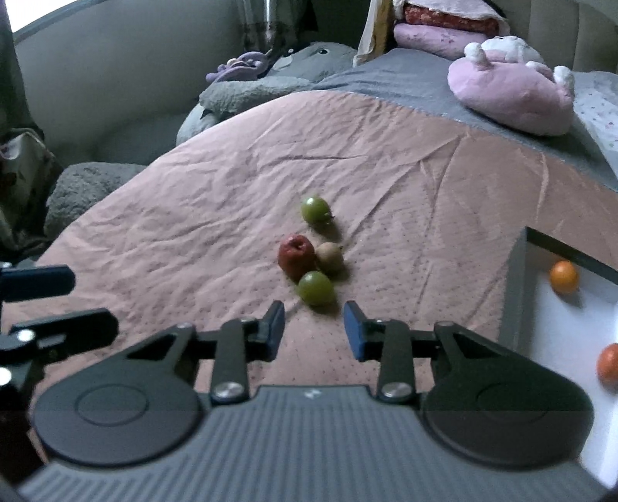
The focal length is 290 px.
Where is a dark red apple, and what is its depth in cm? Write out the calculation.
Pixel: (297, 253)
Edge pixels: (280, 267), (312, 245)
Size in pixels = sqrt((312 - 280)^2 + (267 - 245)^2) = 39 px
Physical size: about 3.3 cm
Distance = focal length * physical size / size in pixels = 290 * 3.3 / 39 = 24.5 cm
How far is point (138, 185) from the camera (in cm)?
33.9
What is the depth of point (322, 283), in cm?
22.5
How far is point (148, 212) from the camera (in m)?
0.300
